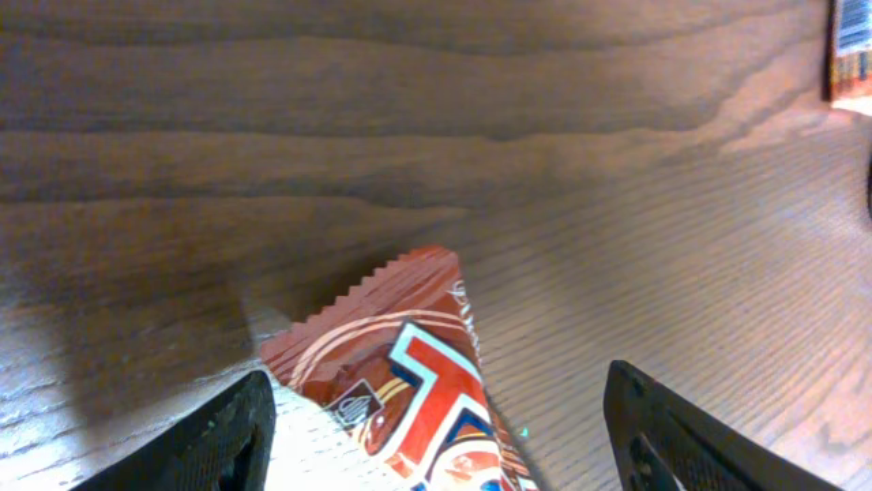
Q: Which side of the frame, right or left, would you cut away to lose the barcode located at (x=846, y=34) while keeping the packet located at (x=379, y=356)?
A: Right.
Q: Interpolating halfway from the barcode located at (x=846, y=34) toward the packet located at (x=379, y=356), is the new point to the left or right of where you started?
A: Left.
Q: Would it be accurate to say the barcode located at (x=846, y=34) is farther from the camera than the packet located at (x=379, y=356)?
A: Yes.
